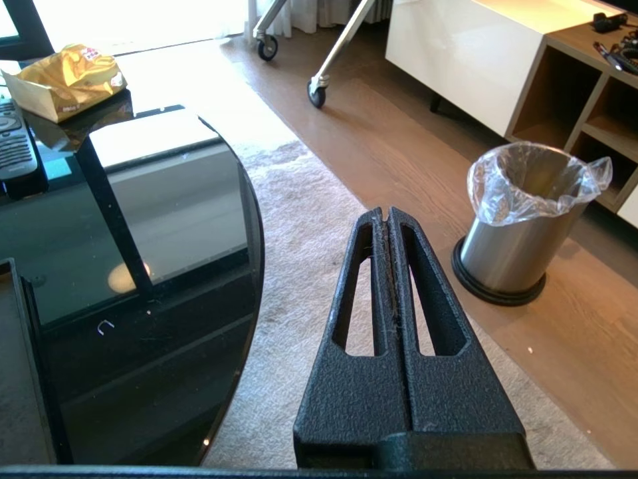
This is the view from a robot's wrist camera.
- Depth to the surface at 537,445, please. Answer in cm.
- Somewhere near 77.1 cm.
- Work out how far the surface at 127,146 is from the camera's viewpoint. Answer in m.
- It's 0.595 m away.
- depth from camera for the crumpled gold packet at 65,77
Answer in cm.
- 64.7 cm.
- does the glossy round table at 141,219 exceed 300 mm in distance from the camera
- yes
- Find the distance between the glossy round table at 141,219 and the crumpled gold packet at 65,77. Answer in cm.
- approx 30.7 cm
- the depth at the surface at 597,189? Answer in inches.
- 31.2 in.
